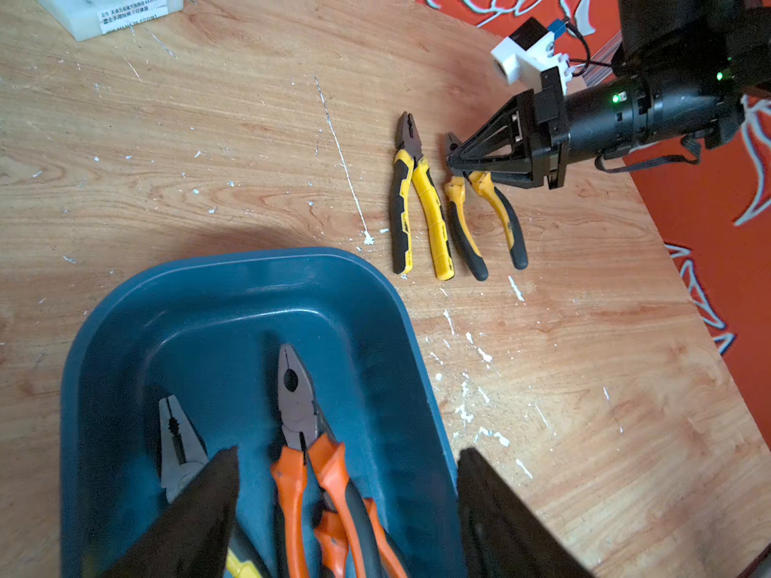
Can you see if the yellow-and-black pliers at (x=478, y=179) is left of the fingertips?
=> no
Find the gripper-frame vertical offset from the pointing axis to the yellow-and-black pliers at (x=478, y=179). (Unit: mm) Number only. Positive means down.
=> -24
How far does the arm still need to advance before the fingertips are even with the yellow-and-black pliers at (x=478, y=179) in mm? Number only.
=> 281
